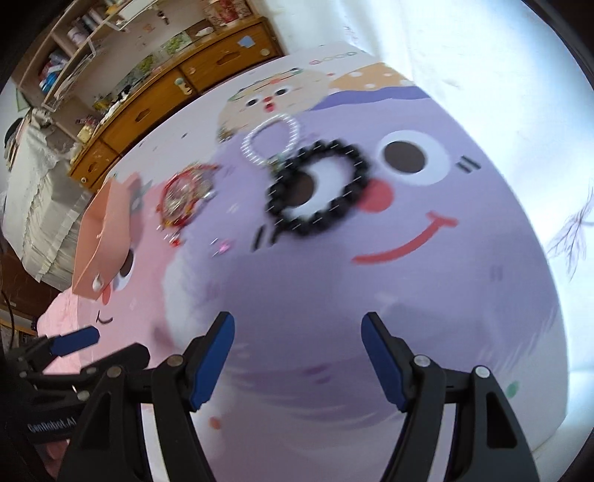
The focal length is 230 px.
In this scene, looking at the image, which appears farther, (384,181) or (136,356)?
(384,181)

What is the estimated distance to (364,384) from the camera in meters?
0.12

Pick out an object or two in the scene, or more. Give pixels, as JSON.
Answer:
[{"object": "black bead bracelet", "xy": [318, 192]}]

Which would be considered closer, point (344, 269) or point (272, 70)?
point (344, 269)

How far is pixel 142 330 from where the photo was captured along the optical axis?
0.648ft

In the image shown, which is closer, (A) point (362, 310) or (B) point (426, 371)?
(B) point (426, 371)

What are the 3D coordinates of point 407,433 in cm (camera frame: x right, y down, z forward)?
(2.9, 4.7, 4.1)

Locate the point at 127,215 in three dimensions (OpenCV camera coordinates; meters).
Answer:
(-0.265, -0.062, 0.276)

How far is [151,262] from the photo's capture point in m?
0.22

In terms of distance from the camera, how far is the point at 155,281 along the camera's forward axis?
211mm

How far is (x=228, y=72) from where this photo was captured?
1.994 ft

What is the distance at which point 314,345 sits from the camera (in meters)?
0.14

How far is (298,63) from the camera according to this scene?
0.29 m

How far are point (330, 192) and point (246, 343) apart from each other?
135mm

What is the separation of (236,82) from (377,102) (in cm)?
29.1

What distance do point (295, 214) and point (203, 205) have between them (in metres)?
0.11

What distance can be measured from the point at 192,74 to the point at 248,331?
0.90m

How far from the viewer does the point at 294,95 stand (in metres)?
0.25
